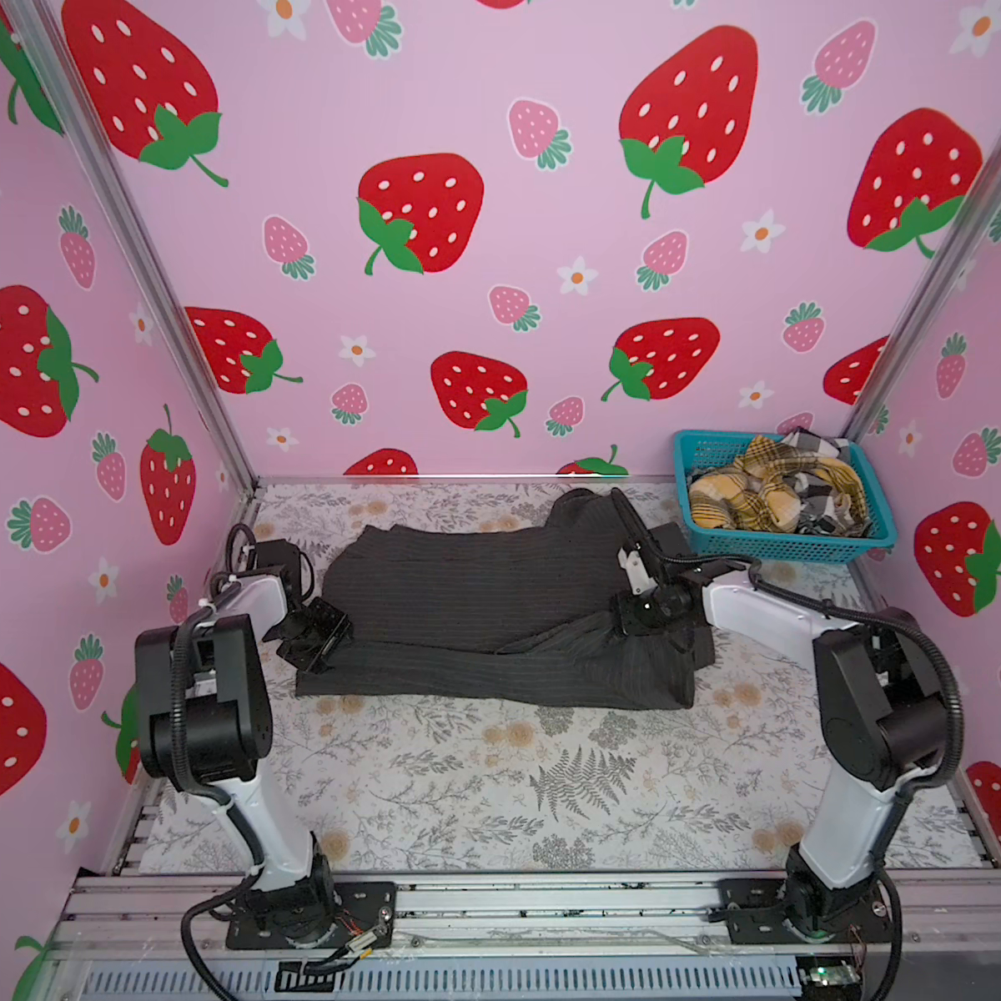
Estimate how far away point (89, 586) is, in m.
0.806
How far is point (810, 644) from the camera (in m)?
0.544
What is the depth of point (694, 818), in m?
0.831
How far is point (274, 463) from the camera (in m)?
1.232
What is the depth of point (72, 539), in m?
0.768
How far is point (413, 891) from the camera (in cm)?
78.3
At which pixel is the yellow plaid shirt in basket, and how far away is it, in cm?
(750, 494), 107.3 cm
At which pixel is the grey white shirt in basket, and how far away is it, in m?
(821, 510), 1.007 m
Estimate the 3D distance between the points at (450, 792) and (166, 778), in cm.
43.4
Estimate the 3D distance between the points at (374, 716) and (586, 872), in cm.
36.9
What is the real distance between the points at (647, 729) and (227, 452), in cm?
91.7
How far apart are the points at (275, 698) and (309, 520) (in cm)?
36.4
